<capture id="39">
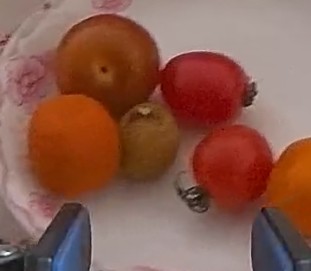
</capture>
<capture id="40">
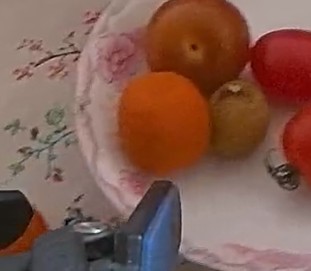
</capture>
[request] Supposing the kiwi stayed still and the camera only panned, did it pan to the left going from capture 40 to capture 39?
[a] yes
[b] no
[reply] b
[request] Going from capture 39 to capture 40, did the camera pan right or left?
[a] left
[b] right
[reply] a
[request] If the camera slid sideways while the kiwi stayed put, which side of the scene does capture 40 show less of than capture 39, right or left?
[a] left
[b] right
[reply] b
